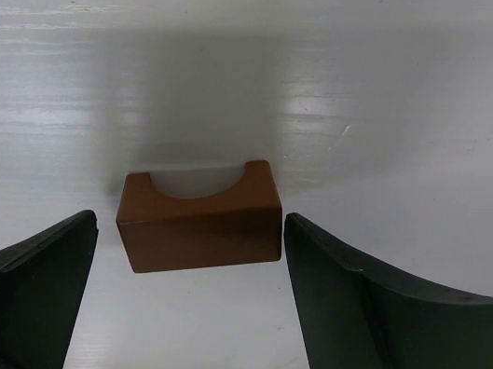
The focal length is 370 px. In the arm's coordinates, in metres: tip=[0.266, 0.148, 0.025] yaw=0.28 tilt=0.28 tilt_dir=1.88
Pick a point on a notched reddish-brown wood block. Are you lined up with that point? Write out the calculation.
Notched reddish-brown wood block: at (233, 226)
Spot straight below the gripper: (188, 220)
Error right in the picture ≈ 0.016 m
Error up in the picture ≈ 0.010 m
Picture right, in the arm's axes = (cos(yaw), sin(yaw)) = (cos(0.28), sin(0.28)) = (0.961, 0.276)
Picture up, in the arm's axes = (-sin(yaw), cos(yaw)) = (-0.276, 0.961)
Move = error right · picture right + error up · picture up = 0.016 · (0.961, 0.276) + 0.010 · (-0.276, 0.961) = (0.013, 0.014) m
New position = tip + move = (0.266, 0.148) + (0.013, 0.014) = (0.279, 0.162) m
Distance to move = √(0.013² + 0.014²) = 0.019 m
Lined up (within 0.02 m)? 0.019 < 0.02, so yes
